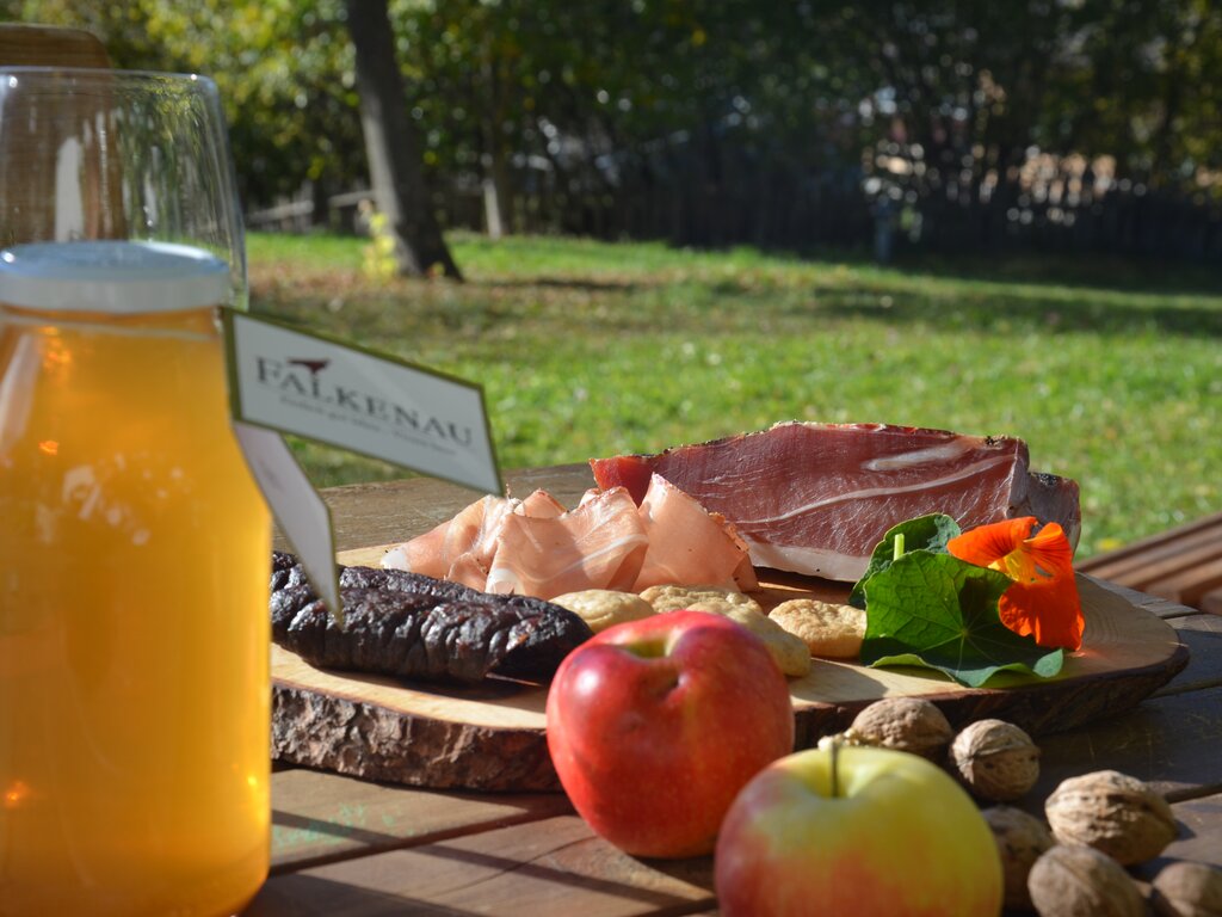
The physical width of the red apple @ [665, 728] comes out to 0.072 metres.
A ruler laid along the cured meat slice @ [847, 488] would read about 0.199 metres.
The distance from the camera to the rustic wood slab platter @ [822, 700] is 0.734 metres.
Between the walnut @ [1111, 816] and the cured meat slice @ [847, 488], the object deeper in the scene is the cured meat slice.
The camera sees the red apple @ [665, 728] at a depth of 0.633 metres.
